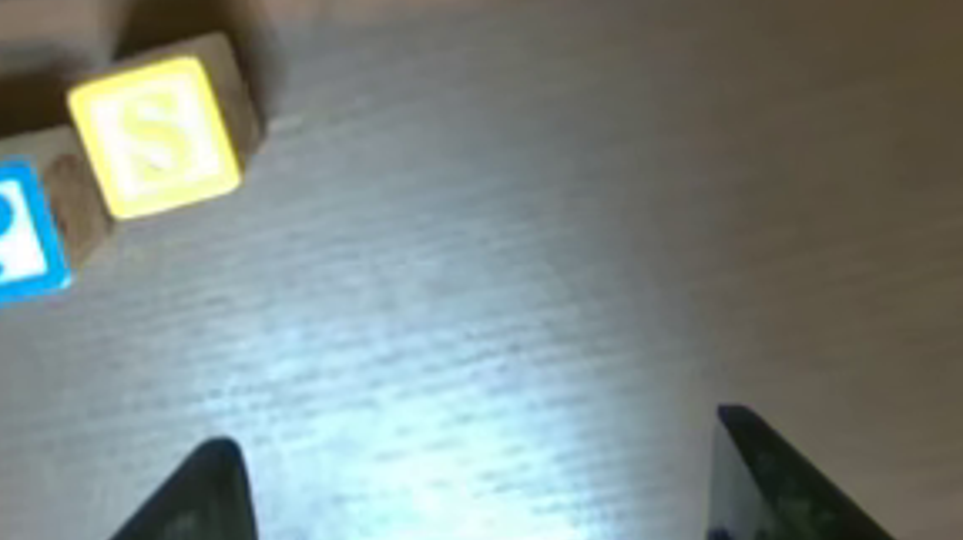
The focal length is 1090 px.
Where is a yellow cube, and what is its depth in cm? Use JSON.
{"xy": [166, 115], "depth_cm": 23.1}
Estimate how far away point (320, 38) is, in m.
0.26
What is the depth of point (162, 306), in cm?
27.5
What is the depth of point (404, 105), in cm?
26.2
